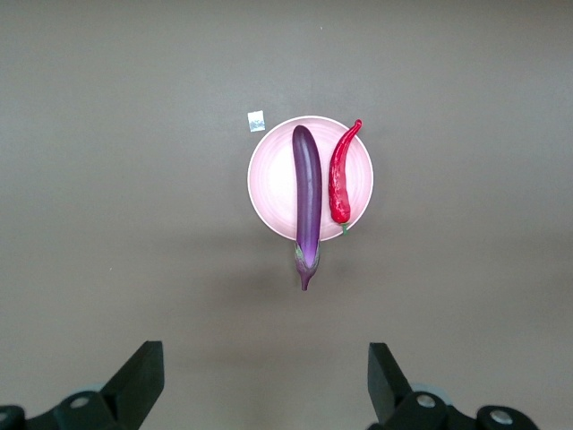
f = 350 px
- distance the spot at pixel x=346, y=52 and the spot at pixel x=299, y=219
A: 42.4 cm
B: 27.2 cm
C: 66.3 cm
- B: 27.2 cm
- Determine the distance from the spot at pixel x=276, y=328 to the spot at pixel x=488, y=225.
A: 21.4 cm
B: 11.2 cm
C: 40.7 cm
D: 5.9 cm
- C: 40.7 cm
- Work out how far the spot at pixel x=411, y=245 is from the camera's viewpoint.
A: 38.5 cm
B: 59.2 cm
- B: 59.2 cm
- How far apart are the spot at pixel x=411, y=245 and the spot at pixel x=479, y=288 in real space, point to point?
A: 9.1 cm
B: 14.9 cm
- B: 14.9 cm
